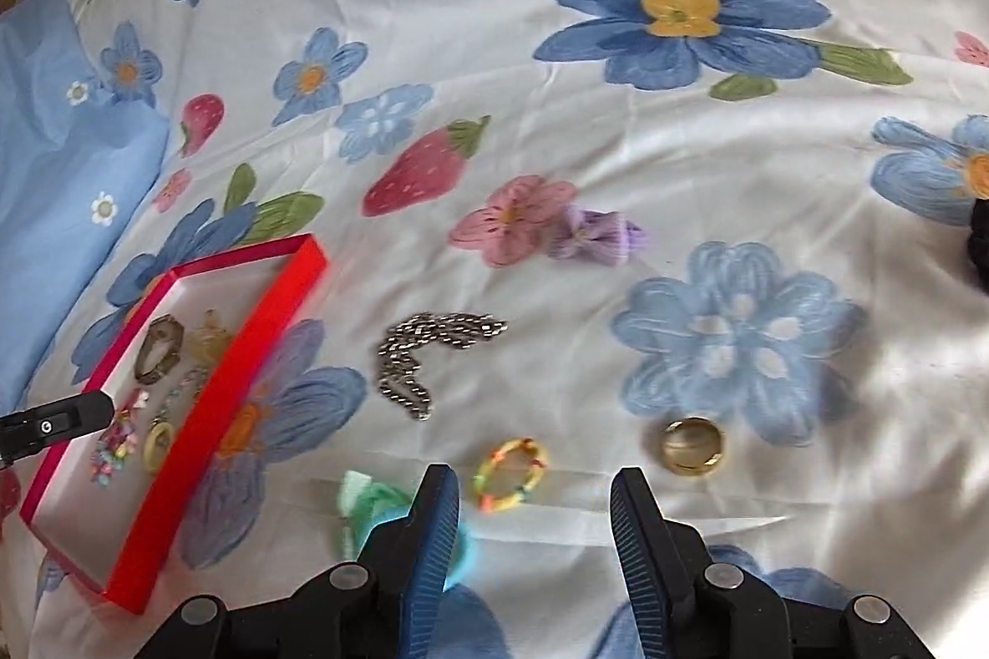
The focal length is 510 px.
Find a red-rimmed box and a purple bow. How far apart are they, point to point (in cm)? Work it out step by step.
Red-rimmed box: pixel (111, 537), depth ~ 23.9 cm
Purple bow: pixel (608, 239), depth ~ 24.1 cm
Offset across the image ~ 36.2 cm
Depth offset = 24.1 - 23.9 = 0.2 cm
Distance = sqrt(offset across the image**2 + depth offset**2) = sqrt(36.2**2 + 0.2**2) = 36.2 cm
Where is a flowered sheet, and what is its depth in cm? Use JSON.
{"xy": [668, 73], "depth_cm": 36.4}
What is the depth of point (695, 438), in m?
0.180
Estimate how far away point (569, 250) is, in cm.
26.3
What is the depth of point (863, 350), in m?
0.176
